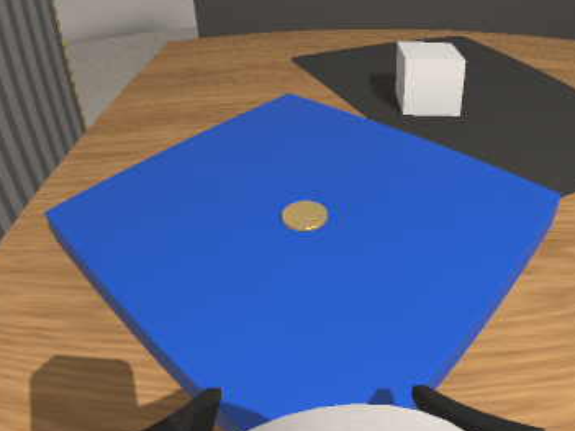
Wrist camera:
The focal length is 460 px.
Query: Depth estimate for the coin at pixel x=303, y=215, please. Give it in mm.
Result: ~238 millimeters
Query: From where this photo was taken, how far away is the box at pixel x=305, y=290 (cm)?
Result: ~19.9 centimeters
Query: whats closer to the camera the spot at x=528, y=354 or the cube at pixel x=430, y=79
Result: the spot at x=528, y=354
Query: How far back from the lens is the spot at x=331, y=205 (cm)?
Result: ~24.7 centimeters
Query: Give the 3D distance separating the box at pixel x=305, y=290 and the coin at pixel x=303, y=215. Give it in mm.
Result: ~51 millimeters
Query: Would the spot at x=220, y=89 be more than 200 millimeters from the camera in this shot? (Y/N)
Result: Y
